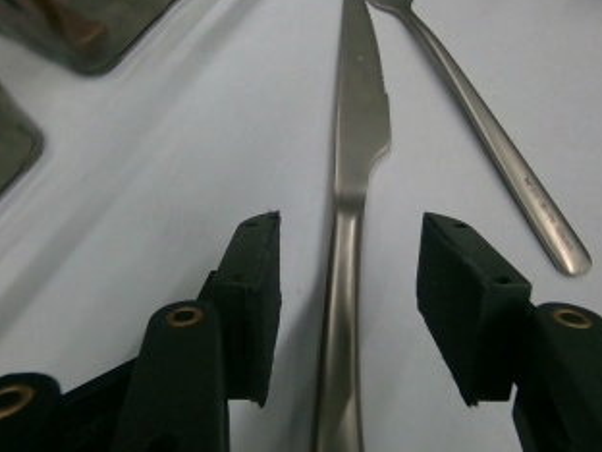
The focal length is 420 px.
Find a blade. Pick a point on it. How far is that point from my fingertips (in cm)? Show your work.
Where the fingertips would meet: at (350, 247), depth: about 11.4 cm
Blade: at (363, 122), depth: about 16.0 cm
Forward = object depth - fingertip depth = 16.0 - 11.4 = 4.6 cm
Right of the fingertips: about 0.9 cm
Down from the fingertips: about -4.5 cm
Total distance = sqrt(forward^2 + right^2 + down^2) = sqrt(4.6^2 + 0.9^2 + (-4.5)^2) = 6.5 cm
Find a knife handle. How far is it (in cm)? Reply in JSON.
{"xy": [338, 427], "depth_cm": 12.2}
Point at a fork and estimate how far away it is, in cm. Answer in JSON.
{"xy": [545, 209], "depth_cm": 15.5}
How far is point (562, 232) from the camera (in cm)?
15.2
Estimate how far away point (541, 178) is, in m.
0.16
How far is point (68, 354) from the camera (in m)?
0.12
